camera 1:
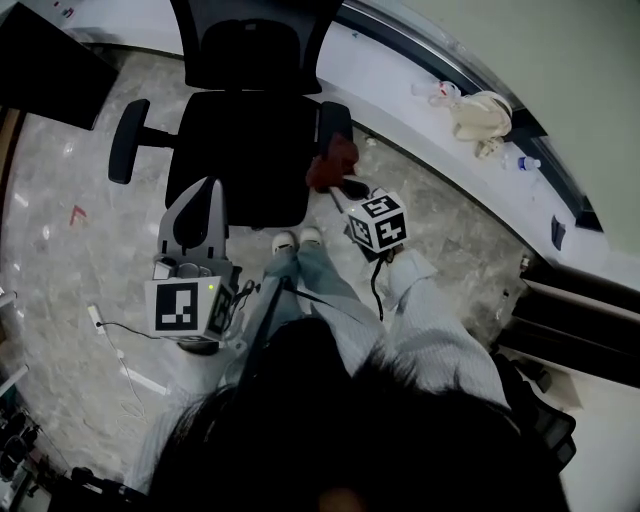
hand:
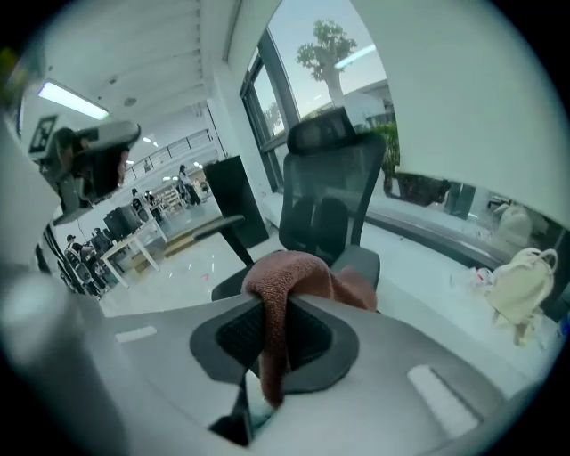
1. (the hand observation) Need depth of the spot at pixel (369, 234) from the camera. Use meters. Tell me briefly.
I'd estimate 0.69 metres.
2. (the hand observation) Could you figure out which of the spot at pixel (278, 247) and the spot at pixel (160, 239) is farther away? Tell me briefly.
the spot at pixel (160, 239)
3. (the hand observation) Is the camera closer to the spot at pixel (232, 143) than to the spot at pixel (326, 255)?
no
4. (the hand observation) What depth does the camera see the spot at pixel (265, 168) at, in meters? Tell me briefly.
I'd say 1.94 metres.
